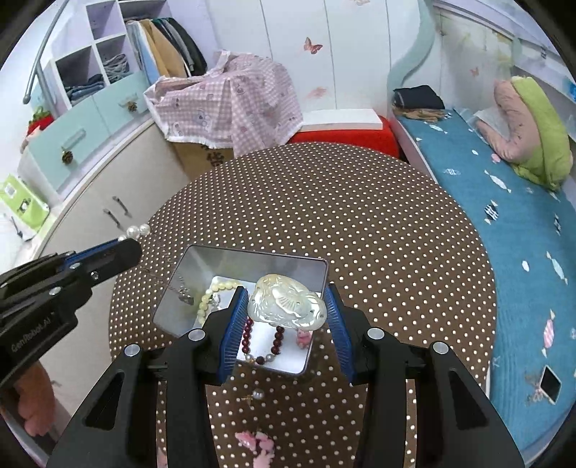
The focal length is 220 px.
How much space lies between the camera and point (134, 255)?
0.12 m

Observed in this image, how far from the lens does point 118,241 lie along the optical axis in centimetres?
11.2

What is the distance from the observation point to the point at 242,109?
79.6cm

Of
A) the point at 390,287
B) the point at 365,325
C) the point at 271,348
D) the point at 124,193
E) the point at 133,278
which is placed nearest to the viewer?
the point at 365,325

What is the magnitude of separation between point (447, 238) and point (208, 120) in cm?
95.4

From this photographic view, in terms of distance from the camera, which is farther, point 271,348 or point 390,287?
point 390,287

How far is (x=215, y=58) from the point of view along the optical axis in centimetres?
107.8

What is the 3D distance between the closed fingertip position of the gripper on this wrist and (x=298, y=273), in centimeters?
7.5

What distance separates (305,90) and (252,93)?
670 mm

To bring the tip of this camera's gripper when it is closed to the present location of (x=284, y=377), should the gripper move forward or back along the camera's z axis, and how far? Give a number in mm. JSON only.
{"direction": "forward", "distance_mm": 52}

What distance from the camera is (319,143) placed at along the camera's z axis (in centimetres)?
43.0

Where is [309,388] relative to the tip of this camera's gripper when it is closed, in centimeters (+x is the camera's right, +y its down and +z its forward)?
(2.2, 10.0, 4.2)

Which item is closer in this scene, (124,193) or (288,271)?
(288,271)

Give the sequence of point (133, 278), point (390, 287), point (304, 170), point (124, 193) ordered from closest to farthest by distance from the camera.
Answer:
point (390, 287) < point (133, 278) < point (304, 170) < point (124, 193)

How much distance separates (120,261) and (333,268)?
0.21 meters

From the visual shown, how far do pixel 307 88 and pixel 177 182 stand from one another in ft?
3.53

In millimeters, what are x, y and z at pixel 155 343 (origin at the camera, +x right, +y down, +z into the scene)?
(-160, 129, 221)

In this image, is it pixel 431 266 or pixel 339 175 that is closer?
pixel 431 266

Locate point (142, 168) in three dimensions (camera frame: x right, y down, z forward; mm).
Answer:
(-643, -325, 830)

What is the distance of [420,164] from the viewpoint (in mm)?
888

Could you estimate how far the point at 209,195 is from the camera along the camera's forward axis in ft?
1.27

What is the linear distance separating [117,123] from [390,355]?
1.20m

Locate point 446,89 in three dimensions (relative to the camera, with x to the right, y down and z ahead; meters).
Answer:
(1.172, -1.085, 1.000)

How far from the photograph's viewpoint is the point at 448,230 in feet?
0.79

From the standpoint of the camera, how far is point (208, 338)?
76mm

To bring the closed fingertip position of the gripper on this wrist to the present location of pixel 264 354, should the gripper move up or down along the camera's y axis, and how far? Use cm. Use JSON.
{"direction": "down", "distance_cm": 7.6}
